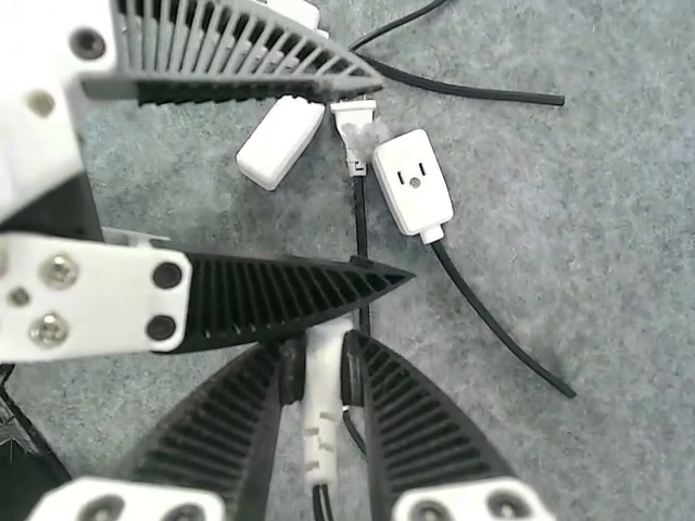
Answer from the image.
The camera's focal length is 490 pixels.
From the white block located at (279, 142) to pixel (278, 375) it is 14.9 cm.
The camera sees the small loose plug located at (354, 129) at a depth of 26.2 cm.
Out of pixel (265, 173) and the white plug located at (323, 406), the one further from the camera is pixel (265, 173).
